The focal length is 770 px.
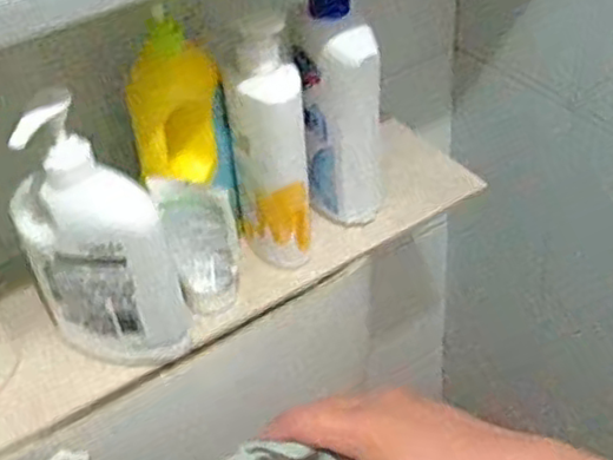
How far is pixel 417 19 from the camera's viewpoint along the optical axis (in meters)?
1.048

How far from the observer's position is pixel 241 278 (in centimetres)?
73.4

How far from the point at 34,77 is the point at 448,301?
2.712 ft

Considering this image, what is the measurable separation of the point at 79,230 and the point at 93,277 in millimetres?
47

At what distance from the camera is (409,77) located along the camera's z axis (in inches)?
43.68

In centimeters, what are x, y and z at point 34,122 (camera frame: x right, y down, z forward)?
(-17.9, -7.1, 51.2)

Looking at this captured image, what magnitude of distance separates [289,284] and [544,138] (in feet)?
1.527

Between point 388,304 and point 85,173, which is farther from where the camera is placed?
point 388,304

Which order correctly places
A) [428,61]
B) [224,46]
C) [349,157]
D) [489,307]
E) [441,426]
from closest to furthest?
1. [441,426]
2. [224,46]
3. [349,157]
4. [428,61]
5. [489,307]

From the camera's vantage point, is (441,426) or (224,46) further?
(224,46)

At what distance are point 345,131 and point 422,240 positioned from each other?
1.797 ft

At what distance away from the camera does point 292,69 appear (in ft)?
2.130

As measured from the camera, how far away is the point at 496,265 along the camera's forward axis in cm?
118.7

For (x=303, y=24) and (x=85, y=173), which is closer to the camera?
(x=85, y=173)

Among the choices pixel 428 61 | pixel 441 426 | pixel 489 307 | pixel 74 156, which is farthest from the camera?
pixel 489 307

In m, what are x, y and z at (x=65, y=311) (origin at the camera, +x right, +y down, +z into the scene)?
(-0.202, 0.069, 0.653)

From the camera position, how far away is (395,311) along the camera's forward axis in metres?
1.314

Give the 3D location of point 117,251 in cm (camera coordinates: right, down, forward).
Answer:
(-14.3, 1.6, 58.6)

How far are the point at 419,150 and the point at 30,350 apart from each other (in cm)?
47.4

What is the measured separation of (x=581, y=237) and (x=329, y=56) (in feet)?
1.788

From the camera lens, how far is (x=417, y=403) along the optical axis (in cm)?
39.3

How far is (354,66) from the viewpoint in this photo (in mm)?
682

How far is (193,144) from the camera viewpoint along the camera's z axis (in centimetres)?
67.6
